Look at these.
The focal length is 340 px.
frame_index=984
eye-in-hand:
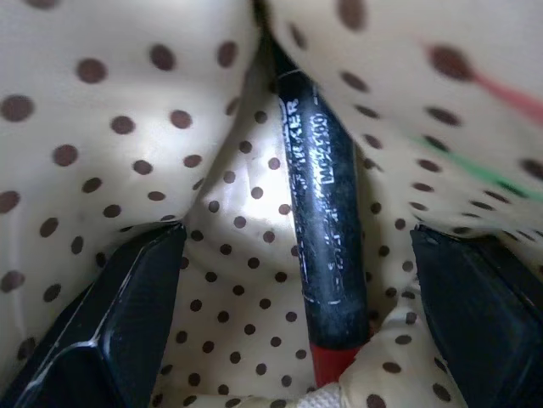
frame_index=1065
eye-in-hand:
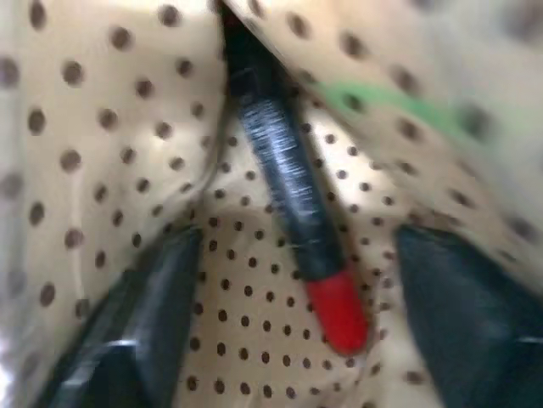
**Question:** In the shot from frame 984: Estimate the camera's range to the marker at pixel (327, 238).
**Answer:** 0.089 meters

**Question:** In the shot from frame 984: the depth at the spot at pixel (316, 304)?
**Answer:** 0.094 meters

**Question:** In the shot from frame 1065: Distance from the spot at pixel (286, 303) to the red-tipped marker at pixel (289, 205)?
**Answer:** 0.035 meters

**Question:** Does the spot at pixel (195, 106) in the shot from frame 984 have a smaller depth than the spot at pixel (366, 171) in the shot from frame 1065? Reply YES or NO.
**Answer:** YES

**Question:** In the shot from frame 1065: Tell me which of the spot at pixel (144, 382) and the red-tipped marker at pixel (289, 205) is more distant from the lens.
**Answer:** the red-tipped marker at pixel (289, 205)

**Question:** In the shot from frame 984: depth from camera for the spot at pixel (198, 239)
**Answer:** 0.105 meters

